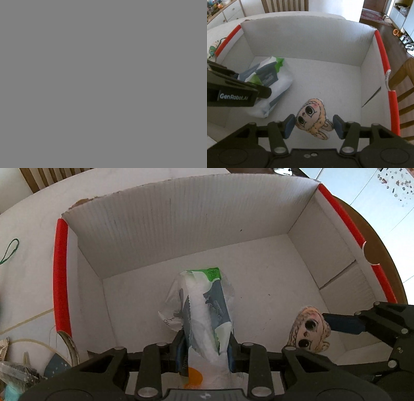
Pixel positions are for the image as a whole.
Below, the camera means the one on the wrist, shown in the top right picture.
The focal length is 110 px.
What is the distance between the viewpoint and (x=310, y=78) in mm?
240

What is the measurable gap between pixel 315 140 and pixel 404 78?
378 millimetres

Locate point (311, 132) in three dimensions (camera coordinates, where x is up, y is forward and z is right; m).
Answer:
(-0.057, 0.128, 0.001)

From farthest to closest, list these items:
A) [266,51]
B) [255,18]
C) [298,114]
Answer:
[255,18], [266,51], [298,114]

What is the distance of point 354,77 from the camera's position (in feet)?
0.779

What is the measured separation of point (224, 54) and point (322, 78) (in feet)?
0.682

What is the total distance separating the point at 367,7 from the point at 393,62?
5.726ft

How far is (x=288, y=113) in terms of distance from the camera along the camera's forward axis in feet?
0.669

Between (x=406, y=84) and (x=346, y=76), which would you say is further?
(x=406, y=84)

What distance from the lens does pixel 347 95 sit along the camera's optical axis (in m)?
0.218

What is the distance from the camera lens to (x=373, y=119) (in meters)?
0.139

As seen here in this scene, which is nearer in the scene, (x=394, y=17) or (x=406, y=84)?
(x=406, y=84)

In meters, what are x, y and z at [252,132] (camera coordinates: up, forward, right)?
(-0.035, 0.072, -0.043)

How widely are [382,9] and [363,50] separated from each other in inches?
118.67

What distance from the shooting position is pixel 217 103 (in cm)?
7.1

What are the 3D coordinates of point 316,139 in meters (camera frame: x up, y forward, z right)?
(-0.094, 0.179, 0.009)

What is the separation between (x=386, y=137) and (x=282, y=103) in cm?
18.6

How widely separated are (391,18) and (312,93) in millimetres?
2916

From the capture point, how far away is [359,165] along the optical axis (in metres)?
0.041

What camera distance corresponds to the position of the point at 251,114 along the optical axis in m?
0.173

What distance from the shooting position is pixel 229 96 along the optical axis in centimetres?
8.3

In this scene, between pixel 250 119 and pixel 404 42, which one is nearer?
pixel 250 119

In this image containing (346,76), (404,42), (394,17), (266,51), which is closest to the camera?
(346,76)
